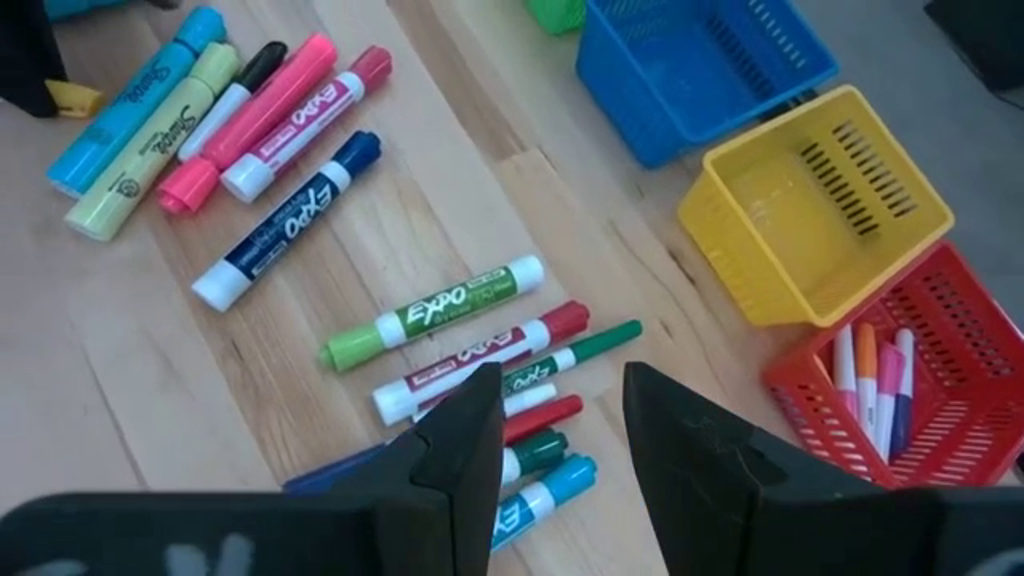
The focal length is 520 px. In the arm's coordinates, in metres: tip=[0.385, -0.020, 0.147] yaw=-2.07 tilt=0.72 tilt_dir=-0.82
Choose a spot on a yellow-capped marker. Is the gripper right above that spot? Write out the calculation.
Yellow-capped marker: pixel (98, 216)
Spot straight below the gripper: (446, 425)
Error right in the image ≈ -0.163 m
Error up in the image ≈ 0.085 m
Image right, in the arm's axes = (cos(yaw), sin(yaw)) = (cos(-2.07), sin(-2.07)) = (-0.479, -0.878)
Image up, in the arm's axes = (-sin(yaw), cos(yaw)) = (0.878, -0.479)
Move = error right × image right + error up × image up = -0.163 × (-0.479, -0.878) + 0.085 × (0.878, -0.479) = (0.153, 0.102) m
New position = tip + move = (0.385, -0.020) + (0.153, 0.102) = (0.538, 0.082) m
Distance to move = √(0.153² + 0.102²) = 0.184 m
Lined up (within 0.02 m)? 0.184 ≥ 0.02, so no
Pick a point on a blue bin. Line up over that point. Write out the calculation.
Blue bin: pixel (692, 64)
Spot straight below the gripper: (446, 425)
Error right in the image ≈ 0.173 m
Error up in the image ≈ 0.264 m
Image right, in the arm's axes = (cos(yaw), sin(yaw)) = (cos(-2.07), sin(-2.07)) = (-0.479, -0.878)
Image up, in the arm's axes = (-sin(yaw), cos(yaw)) = (0.878, -0.479)
Move = error right × image right + error up × image up = 0.173 × (-0.479, -0.878) + 0.264 × (0.878, -0.479) = (0.149, -0.278) m
New position = tip + move = (0.385, -0.020) + (0.149, -0.278) = (0.534, -0.298) m
Distance to move = √(0.149² + (-0.278)²) = 0.315 m
Lined up before moving (within 0.02 m)? 0.315 ≥ 0.02, so no
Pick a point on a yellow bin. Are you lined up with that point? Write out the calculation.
Yellow bin: pixel (812, 207)
Spot straight below the gripper: (446, 425)
Error right in the image ≈ 0.257 m
Error up in the image ≈ 0.156 m
Image right, in the arm's axes = (cos(yaw), sin(yaw)) = (cos(-2.07), sin(-2.07)) = (-0.479, -0.878)
Image up, in the arm's axes = (-sin(yaw), cos(yaw)) = (0.878, -0.479)
Move = error right × image right + error up × image up = 0.257 × (-0.479, -0.878) + 0.156 × (0.878, -0.479) = (0.014, -0.300) m
New position = tip + move = (0.385, -0.020) + (0.014, -0.300) = (0.399, -0.320) m
Distance to move = √(0.014² + (-0.300)²) = 0.300 m
Lined up (within 0.02 m)? 0.300 ≥ 0.02, so no
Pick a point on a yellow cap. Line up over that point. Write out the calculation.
Yellow cap: pixel (218, 63)
Spot straight below the gripper: (446, 425)
Error right in the image ≈ -0.130 m
Error up in the image ≈ 0.181 m
Image right, in the arm's axes = (cos(yaw), sin(yaw)) = (cos(-2.07), sin(-2.07)) = (-0.479, -0.878)
Image up, in the arm's axes = (-sin(yaw), cos(yaw)) = (0.878, -0.479)
Move = error right × image right + error up × image up = -0.130 × (-0.479, -0.878) + 0.181 × (0.878, -0.479) = (0.221, 0.027) m
New position = tip + move = (0.385, -0.020) + (0.221, 0.027) = (0.606, 0.007) m
Distance to move = √(0.221² + 0.027²) = 0.223 m
Lined up before moving (within 0.02 m)? 0.223 ≥ 0.02, so no
